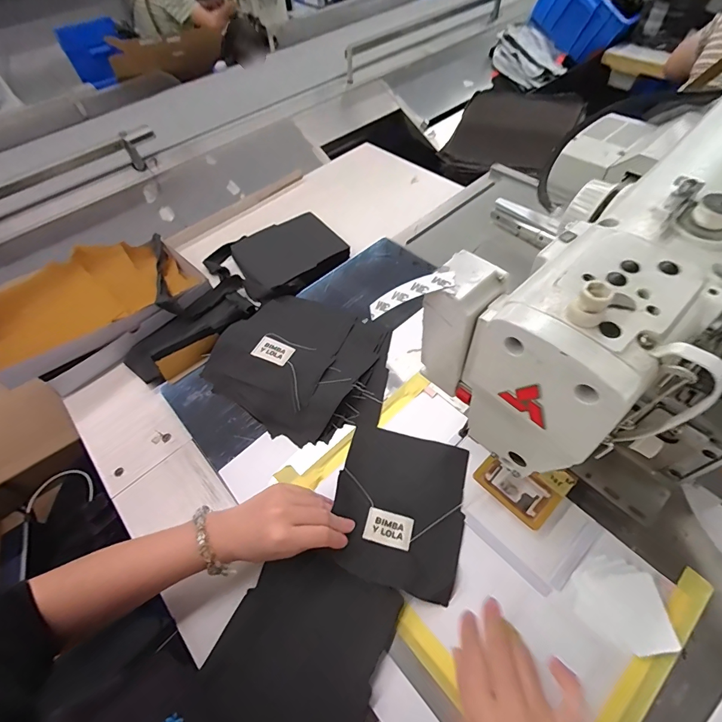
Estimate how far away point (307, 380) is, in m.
0.50
